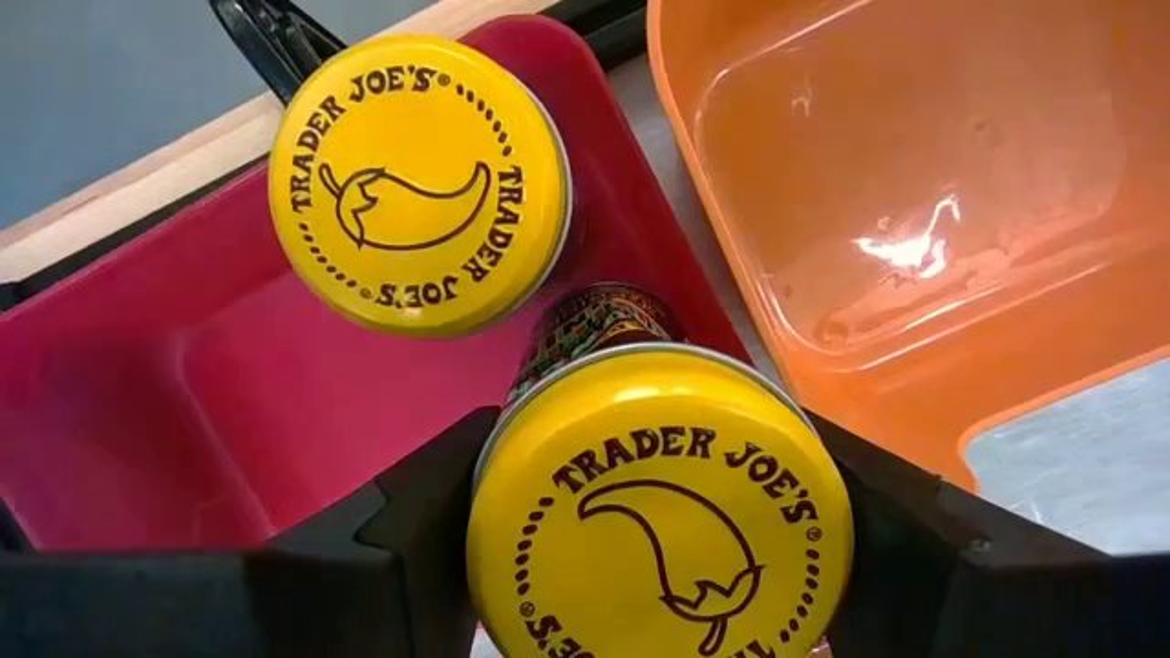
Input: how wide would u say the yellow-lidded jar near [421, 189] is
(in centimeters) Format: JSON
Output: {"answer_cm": 4.6}
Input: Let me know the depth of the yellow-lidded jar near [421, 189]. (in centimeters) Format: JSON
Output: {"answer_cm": 8.8}
